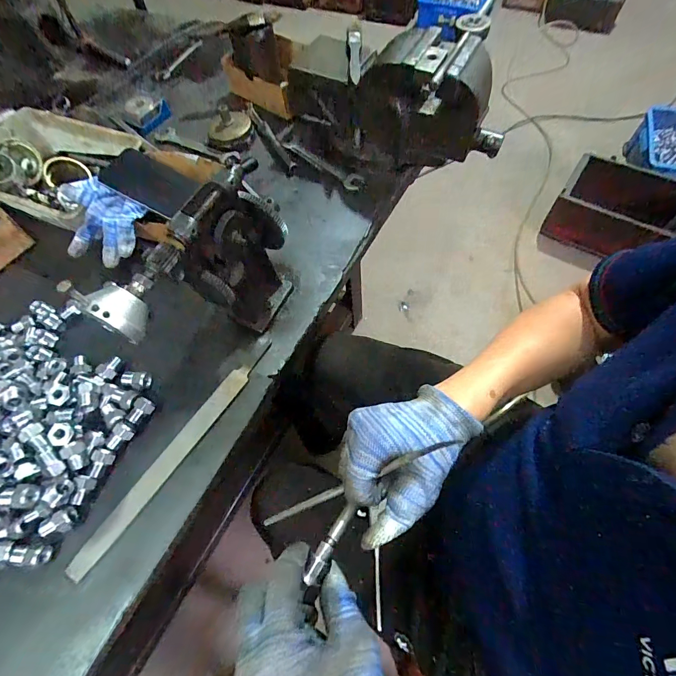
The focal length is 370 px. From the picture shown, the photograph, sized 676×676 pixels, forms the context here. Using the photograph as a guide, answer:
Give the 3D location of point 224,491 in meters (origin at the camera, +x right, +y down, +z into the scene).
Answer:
(-0.252, 0.342, 0.818)

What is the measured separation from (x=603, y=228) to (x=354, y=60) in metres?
1.03

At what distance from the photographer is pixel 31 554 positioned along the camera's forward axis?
0.36 meters

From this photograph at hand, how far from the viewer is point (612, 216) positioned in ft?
3.71

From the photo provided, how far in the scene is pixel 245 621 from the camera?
8.70 inches

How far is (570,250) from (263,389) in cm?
124.8

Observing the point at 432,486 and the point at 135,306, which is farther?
the point at 135,306

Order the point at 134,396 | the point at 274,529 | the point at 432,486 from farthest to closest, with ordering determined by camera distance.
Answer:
the point at 274,529, the point at 134,396, the point at 432,486

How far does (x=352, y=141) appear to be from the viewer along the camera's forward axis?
58.0 centimetres

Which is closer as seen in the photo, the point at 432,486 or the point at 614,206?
the point at 432,486

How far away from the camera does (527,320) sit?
36.6 cm

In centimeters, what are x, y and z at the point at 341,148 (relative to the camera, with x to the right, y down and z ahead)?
(0.6, -30.5, 59.4)

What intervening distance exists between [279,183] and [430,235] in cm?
92.4

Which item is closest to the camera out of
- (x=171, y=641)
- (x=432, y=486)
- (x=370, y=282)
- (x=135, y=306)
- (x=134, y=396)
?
(x=432, y=486)

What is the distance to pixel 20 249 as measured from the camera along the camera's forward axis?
536mm

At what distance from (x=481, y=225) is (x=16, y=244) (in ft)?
4.52

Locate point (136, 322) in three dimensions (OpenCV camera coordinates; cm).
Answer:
(-16.2, -1.2, 29.5)

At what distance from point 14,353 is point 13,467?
136mm

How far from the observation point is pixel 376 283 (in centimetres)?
115.9

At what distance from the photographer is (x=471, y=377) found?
1.064ft

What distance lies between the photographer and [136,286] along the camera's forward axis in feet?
1.02

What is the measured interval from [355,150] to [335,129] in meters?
0.05

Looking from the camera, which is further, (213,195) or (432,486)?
(213,195)
